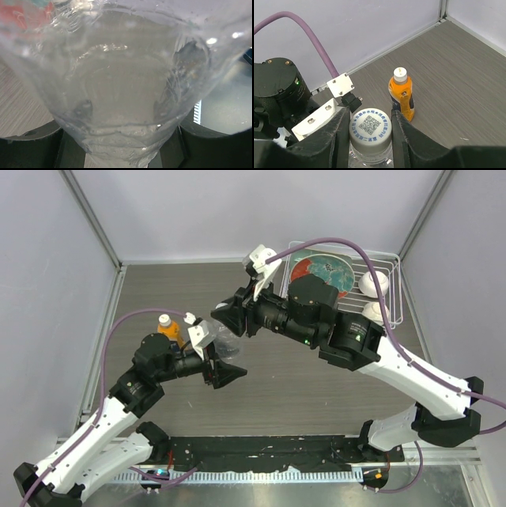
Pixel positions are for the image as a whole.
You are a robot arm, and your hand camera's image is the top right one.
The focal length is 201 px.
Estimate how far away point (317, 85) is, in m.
0.831
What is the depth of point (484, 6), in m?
0.715
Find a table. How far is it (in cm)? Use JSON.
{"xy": [476, 79], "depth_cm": 66.6}
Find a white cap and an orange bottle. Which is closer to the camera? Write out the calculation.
White cap: at (371, 126), depth: about 12.6 cm
Orange bottle: at (402, 97), depth: about 48.9 cm
Compare the depths: 12.6 < 48.9
Closer: white cap
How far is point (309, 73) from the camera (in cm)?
76.8
